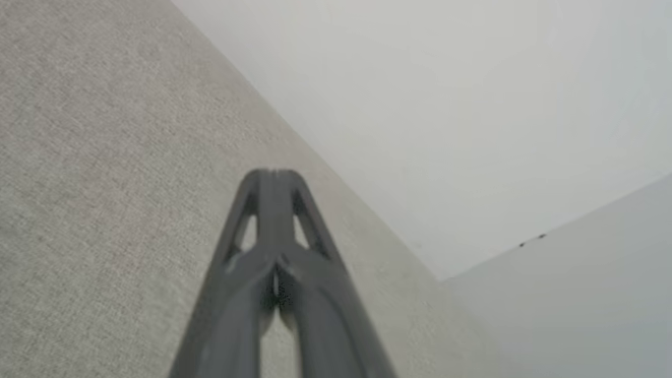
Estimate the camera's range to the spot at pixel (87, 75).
That's 0.262 meters.
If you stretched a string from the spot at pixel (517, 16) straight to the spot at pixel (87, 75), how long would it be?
0.556 meters or so.
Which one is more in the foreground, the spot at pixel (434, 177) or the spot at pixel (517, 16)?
The spot at pixel (517, 16) is closer to the camera.
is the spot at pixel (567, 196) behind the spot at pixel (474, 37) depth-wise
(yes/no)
yes
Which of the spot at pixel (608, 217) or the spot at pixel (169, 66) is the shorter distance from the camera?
It looks like the spot at pixel (169, 66) is nearer.
